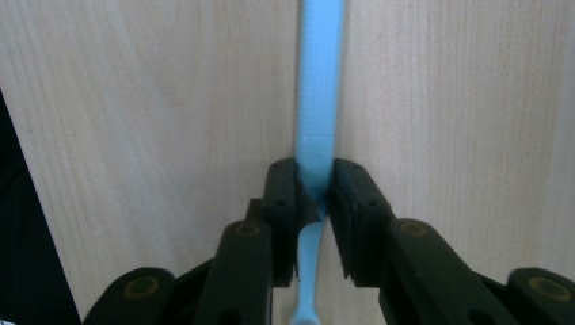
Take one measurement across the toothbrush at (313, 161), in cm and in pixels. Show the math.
True size ≈ 1.1 cm
Edges: (295, 160), (330, 163)
Size in pixels = √((330 − 295)² + (163 − 160)²) = 35 px
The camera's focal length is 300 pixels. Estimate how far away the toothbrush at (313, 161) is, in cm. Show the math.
Distance = focal length × true size / size in pixels = 300 × 1.1 / 35 = 9.4 cm
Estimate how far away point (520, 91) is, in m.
0.10
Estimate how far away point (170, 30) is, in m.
0.10
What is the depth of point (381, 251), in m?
0.07
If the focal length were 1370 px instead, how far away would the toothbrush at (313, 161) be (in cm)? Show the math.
Distance = focal length × true size / size in pixels = 1370 × 1.1 / 35 = 43.1 cm
